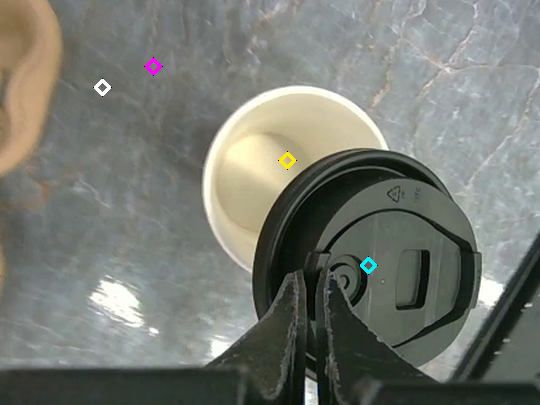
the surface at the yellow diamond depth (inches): 12
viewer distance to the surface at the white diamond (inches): 11
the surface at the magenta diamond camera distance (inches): 11
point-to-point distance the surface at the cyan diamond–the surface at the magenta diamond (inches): 8
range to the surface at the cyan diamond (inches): 6
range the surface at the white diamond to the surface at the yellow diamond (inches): 4
